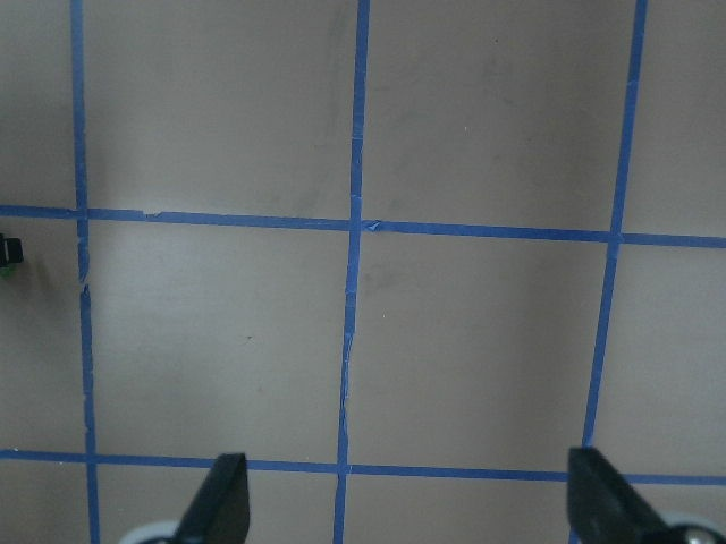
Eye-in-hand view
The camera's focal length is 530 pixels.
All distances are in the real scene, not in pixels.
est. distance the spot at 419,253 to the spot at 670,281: 9 inches.
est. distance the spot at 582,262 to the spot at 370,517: 12 inches.
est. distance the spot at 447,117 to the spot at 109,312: 14 inches.
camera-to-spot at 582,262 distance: 19 inches.
